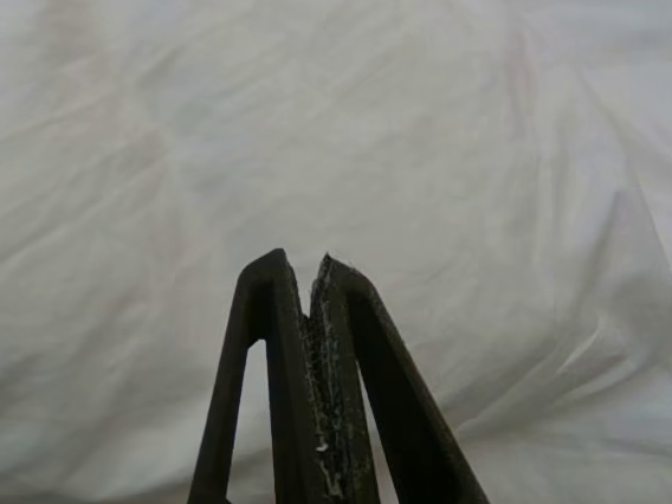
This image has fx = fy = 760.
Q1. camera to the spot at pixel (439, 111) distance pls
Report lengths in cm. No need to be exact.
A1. 27

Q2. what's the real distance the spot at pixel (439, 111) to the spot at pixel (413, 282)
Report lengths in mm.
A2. 59

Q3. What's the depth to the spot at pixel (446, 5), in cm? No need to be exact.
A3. 29

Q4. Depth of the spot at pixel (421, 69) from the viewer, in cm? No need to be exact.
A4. 27

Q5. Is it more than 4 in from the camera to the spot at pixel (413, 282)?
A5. yes

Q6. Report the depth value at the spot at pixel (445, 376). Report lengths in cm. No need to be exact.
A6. 27

